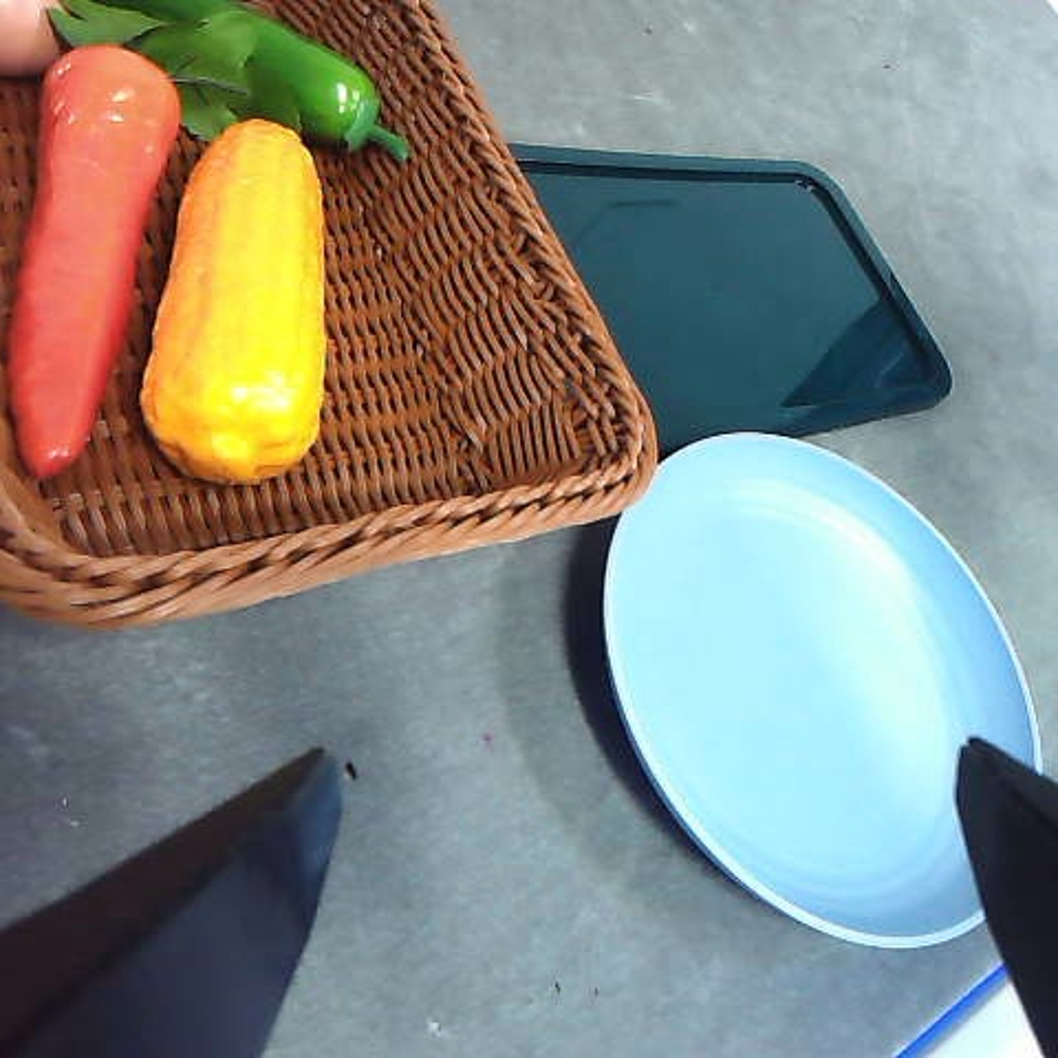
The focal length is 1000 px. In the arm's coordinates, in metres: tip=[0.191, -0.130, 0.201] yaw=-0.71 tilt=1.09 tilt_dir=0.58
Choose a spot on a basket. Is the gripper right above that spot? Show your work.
Basket: at (481, 419)
Going straight down, the gripper lands at: (322, 1051)
Error right in the image ≈ 0.011 m
Error up in the image ≈ 0.196 m
Image right, in the arm's axes = (cos(yaw), sin(yaw)) = (cos(-0.71), sin(-0.71)) = (0.758, -0.652)
Image up, in the arm's axes = (-sin(yaw), cos(yaw)) = (0.652, 0.758)
Move = error right * image right + error up * image up = 0.011 * (0.758, -0.652) + 0.196 * (0.652, 0.758) = (0.136, 0.141) m
Target = tip + move = (0.191, -0.130) + (0.136, 0.141) = (0.327, 0.011) m
Length of the move = sqrt(0.136^2 + 0.141^2) = 0.196 m
Lined up (within 0.02 m)? 0.196 >= 0.02, so no
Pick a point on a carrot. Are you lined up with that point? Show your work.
Carrot: at (78, 243)
Going straight down, the gripper lands at: (322, 1051)
Error right in the image ≈ -0.117 m
Error up in the image ≈ 0.185 m
Image right, in the arm's axes = (cos(yaw), sin(yaw)) = (cos(-0.71), sin(-0.71)) = (0.758, -0.652)
Image up, in the arm's axes = (-sin(yaw), cos(yaw)) = (0.652, 0.758)
Move = error right * image right + error up * image up = -0.117 * (0.758, -0.652) + 0.185 * (0.652, 0.758) = (0.032, 0.217) m
Target = tip + move = (0.191, -0.130) + (0.032, 0.217) = (0.223, 0.087) m
Length of the move = sqrt(0.032^2 + 0.217^2) = 0.219 m
Lined up (within 0.02 m)? 0.219 >= 0.02, so no
